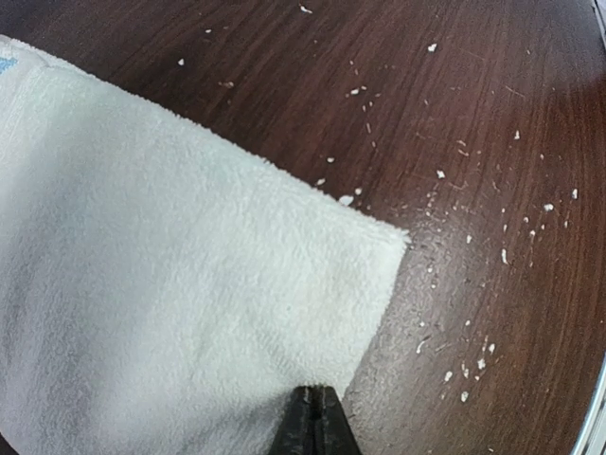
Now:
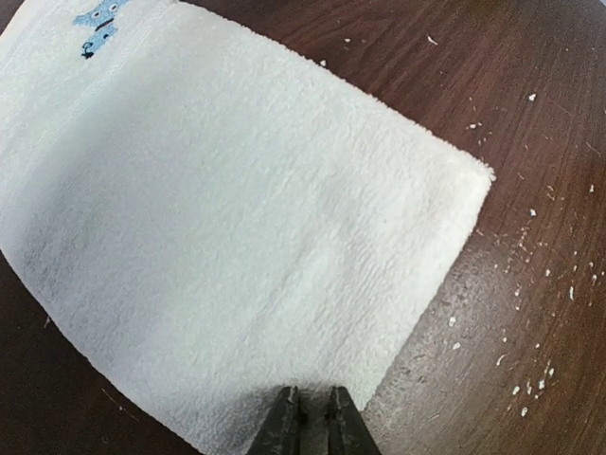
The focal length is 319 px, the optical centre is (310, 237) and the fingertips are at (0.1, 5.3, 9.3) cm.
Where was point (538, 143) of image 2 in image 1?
[441, 96]
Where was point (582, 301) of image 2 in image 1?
[520, 263]
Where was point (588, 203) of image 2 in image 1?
[514, 152]
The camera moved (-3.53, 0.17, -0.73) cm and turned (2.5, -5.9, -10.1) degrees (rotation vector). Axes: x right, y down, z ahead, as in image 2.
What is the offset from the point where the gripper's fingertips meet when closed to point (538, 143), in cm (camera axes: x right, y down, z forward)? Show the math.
Match in image 1: (441, 96)
Lens distortion: too large to triangulate
Estimated depth ~ 13.6 cm
Right of the camera ~ 12.2 cm
Down from the camera ~ -5.0 cm
From the fingertips = (right, down, depth) - fingertips = (12.2, -5.0, 13.6) - (0.1, 5.3, 9.3) = (12.1, -10.3, 4.3) cm
Would closing now pinch that exact spot? no
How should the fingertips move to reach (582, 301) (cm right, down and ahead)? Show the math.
Match in image 1: (520, 263)
Lens distortion: too large to triangulate
Estimated depth ~ 12.0 cm
Right of the camera ~ 13.9 cm
Down from the camera ~ 3.3 cm
From the fingertips = (right, down, depth) - fingertips = (13.9, 3.3, 12.0) - (0.1, 5.3, 9.3) = (13.8, -2.0, 2.7) cm
Would closing now pinch that exact spot? no
